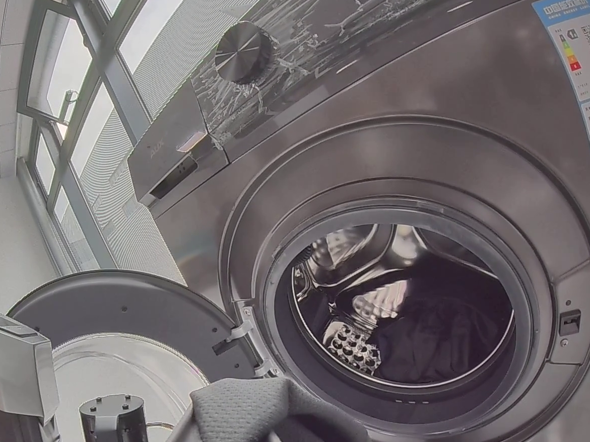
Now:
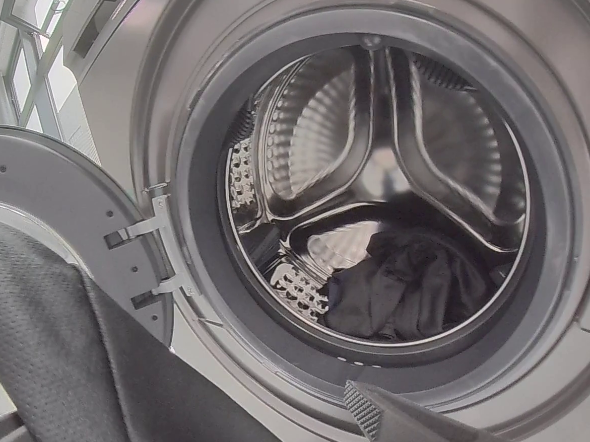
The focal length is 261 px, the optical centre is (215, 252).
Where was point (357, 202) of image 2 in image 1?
[389, 269]
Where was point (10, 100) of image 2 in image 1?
[36, 184]
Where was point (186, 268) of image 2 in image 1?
[271, 355]
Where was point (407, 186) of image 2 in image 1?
[426, 248]
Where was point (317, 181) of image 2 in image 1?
[352, 254]
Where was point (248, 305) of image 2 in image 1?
[322, 375]
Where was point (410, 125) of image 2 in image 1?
hidden
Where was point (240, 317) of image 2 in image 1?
[320, 386]
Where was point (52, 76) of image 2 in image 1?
[75, 160]
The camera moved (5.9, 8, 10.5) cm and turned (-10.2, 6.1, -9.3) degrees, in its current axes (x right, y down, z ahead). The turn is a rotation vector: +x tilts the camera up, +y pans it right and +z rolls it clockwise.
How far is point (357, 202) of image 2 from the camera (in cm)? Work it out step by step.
In image 1: (389, 269)
Lens distortion: too large to triangulate
Depth by eye ≈ 40.4 cm
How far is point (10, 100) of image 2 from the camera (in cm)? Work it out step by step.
In image 1: (36, 184)
Lens distortion: too large to triangulate
Depth by eye ≈ 265.2 cm
